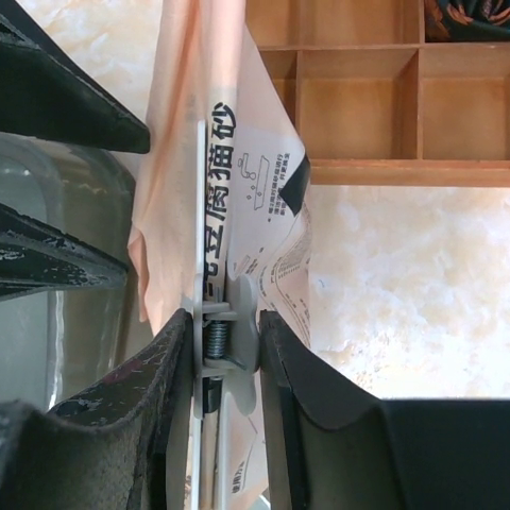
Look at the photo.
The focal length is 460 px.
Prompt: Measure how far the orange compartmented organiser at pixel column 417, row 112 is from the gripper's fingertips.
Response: 24.2 cm from the fingertips.

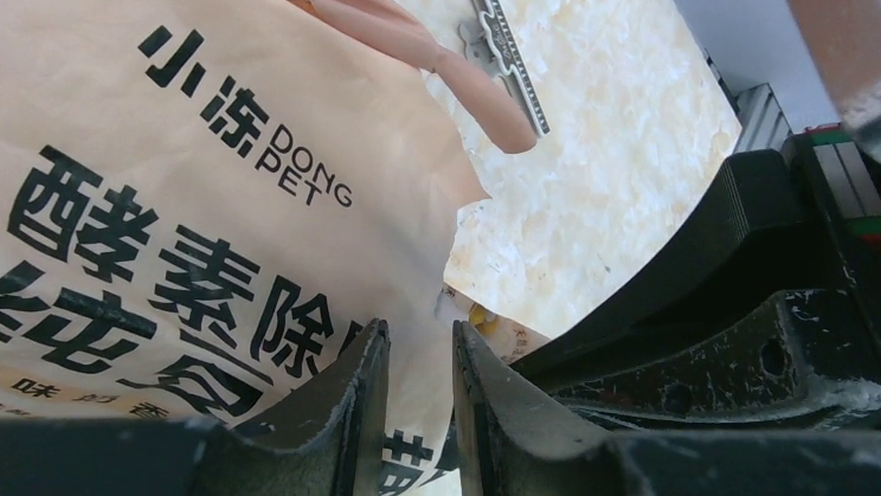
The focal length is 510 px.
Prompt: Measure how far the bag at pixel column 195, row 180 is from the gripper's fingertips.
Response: 7.2 cm from the fingertips.

